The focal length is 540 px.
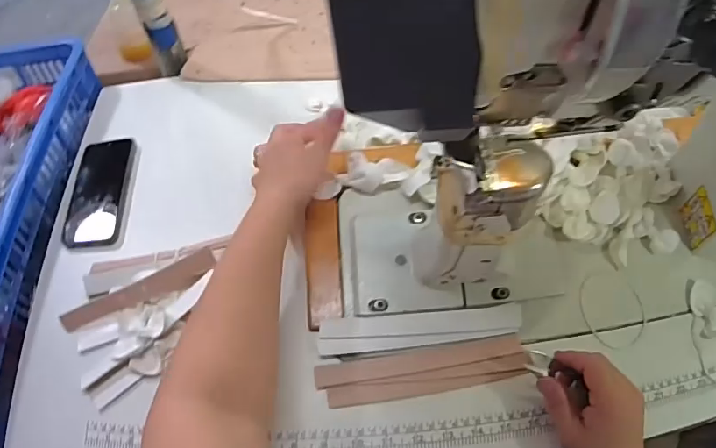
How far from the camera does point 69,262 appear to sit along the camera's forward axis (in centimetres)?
54.1

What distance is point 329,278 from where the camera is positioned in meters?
0.517

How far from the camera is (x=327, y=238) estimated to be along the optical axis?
53.4 cm

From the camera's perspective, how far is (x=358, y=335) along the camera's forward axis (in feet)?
1.592

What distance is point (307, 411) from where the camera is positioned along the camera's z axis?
0.455 m

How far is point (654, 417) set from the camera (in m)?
0.417

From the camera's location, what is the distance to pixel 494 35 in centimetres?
18.4

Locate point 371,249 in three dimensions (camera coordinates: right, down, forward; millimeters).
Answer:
(13, 24, 515)

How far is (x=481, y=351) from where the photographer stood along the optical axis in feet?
1.543

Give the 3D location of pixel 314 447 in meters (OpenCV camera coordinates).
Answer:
(-0.035, 0.193, 0.437)

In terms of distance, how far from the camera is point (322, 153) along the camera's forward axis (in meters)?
0.494
